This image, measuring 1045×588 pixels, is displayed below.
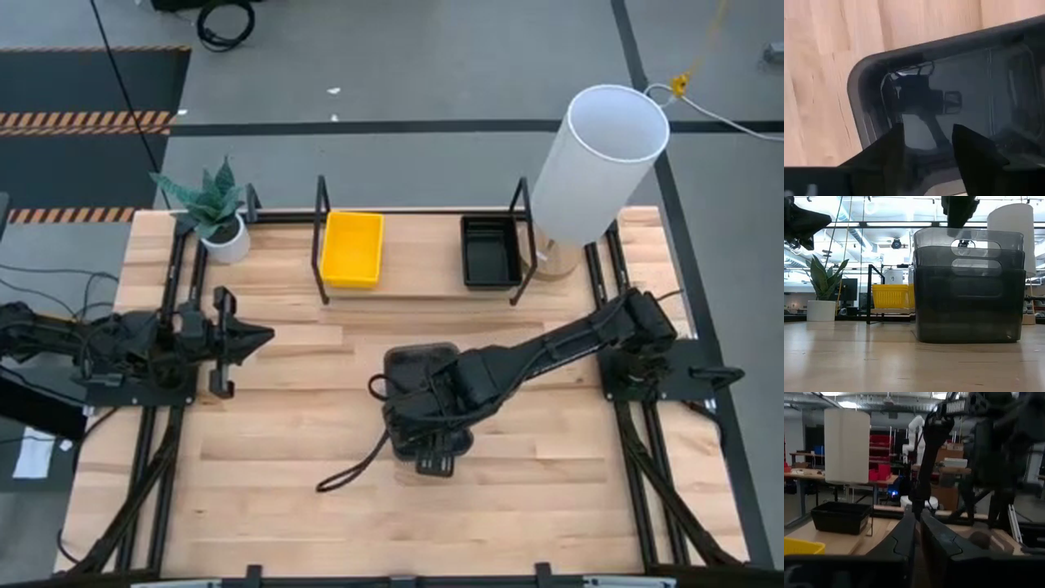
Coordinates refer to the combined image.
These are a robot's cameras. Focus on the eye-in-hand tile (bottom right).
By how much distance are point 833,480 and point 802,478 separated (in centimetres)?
244.3

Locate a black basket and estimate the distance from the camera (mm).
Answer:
(840, 517), 536 mm

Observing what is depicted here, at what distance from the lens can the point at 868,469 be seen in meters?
0.671

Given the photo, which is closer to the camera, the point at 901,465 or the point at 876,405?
the point at 901,465

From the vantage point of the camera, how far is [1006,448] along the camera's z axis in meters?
0.320

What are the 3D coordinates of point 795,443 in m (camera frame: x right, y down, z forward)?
(-3.203, -1.254, 4.542)

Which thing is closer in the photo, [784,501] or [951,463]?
[951,463]

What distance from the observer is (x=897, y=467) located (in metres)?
3.205

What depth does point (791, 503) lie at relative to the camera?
339.1 centimetres

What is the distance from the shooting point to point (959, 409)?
46.2 centimetres

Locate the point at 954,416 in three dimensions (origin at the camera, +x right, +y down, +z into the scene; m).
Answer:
(0.111, -0.205, 0.498)

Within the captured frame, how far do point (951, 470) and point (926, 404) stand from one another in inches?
103.21

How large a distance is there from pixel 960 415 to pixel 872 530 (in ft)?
1.575

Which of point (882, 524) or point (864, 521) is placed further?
point (882, 524)

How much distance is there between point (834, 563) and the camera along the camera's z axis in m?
0.033

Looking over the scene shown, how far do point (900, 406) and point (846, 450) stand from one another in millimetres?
4267

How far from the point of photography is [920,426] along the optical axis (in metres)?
2.103

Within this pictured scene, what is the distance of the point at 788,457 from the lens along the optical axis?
3.803 metres
